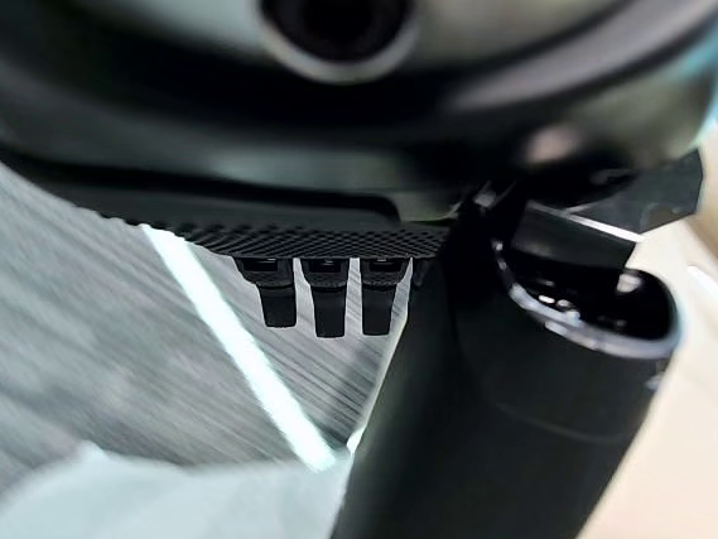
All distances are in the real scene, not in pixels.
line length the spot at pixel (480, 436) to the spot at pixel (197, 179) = 2 inches
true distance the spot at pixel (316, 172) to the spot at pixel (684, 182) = 2 inches
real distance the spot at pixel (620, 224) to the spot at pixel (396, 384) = 2 inches
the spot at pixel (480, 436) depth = 2 inches
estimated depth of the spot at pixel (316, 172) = 2 inches
